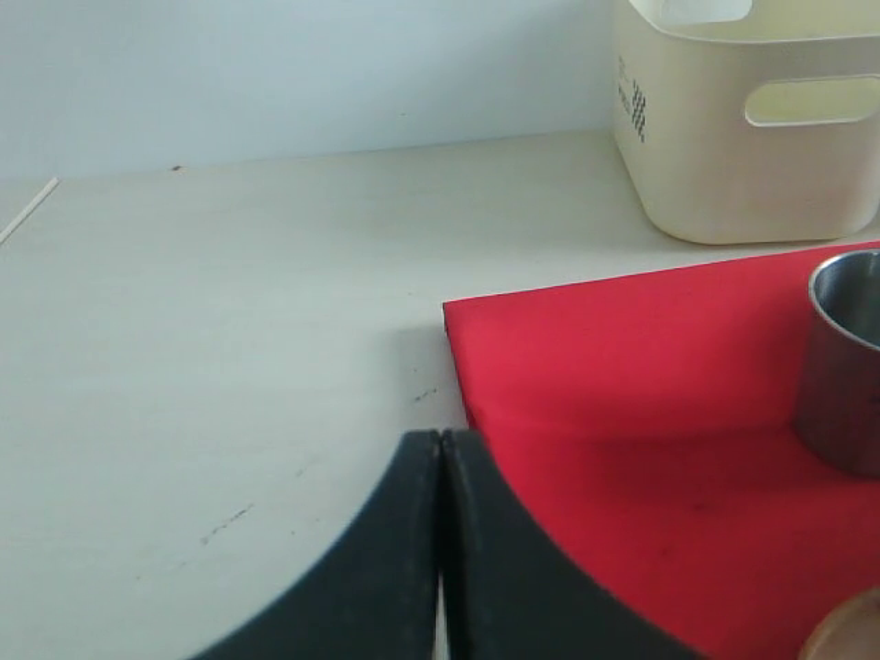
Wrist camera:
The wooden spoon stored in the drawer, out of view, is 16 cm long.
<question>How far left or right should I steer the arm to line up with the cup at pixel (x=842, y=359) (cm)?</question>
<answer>Something like 16.1 centimetres right.</answer>
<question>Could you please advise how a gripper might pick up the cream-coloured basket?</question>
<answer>By the handle cut-out in its side</answer>
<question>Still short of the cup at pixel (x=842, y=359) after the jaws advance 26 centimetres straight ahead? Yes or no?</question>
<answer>no</answer>
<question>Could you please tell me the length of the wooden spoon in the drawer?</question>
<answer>16 cm</answer>
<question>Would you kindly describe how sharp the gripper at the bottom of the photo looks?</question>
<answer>The dark gripper at the bottom looks blurry and out of focus.</answer>
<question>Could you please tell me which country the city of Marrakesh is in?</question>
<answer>Marrakesh is in Morocco.</answer>
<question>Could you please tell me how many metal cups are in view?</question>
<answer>One metal cup</answer>
